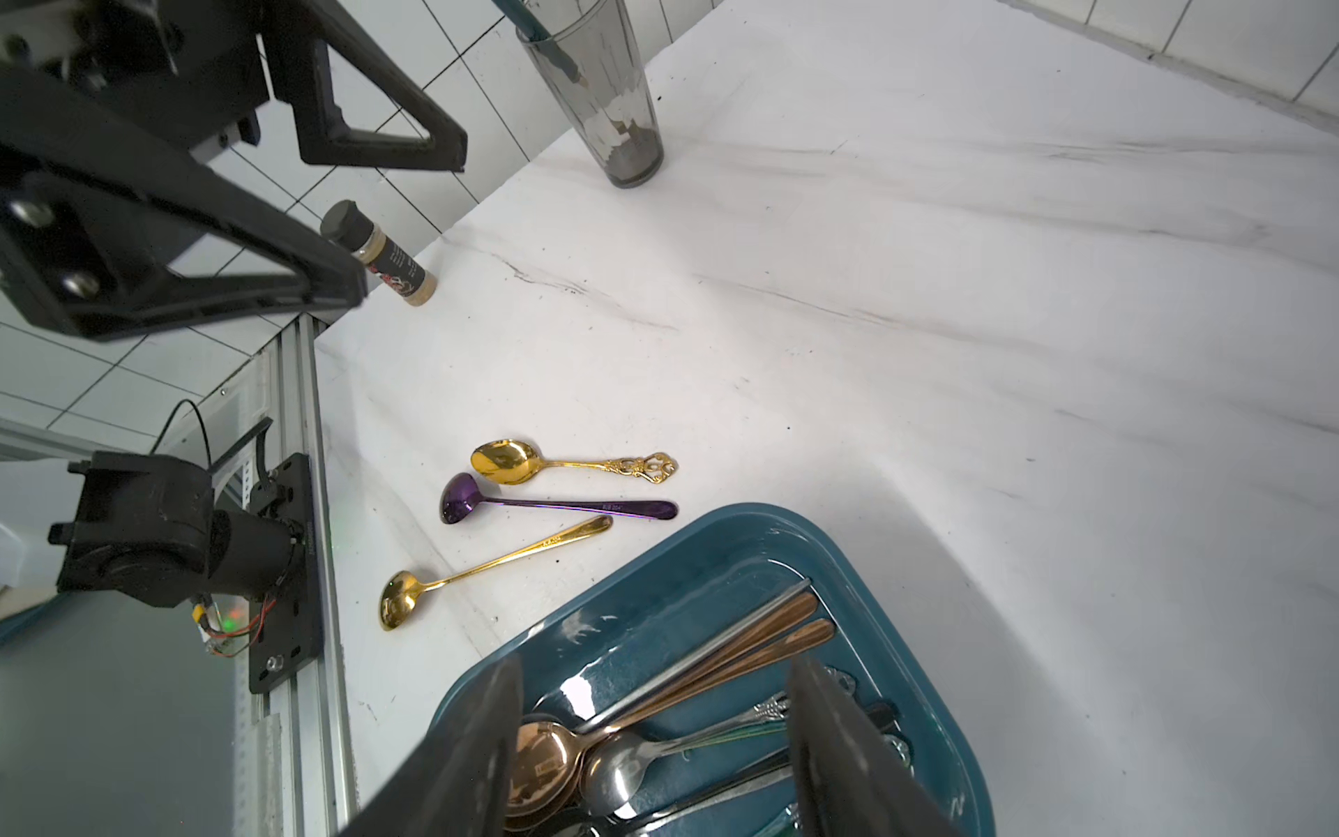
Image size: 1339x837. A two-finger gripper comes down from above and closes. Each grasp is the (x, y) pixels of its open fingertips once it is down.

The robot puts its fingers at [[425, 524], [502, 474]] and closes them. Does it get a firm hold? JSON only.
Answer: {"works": false, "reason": "blocked"}

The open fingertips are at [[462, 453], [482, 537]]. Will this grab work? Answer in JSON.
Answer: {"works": true}

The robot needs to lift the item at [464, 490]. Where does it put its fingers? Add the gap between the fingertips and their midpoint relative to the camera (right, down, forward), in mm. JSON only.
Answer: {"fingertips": [[462, 465], [472, 531]], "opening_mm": 57, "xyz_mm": [-148, 59, 380]}

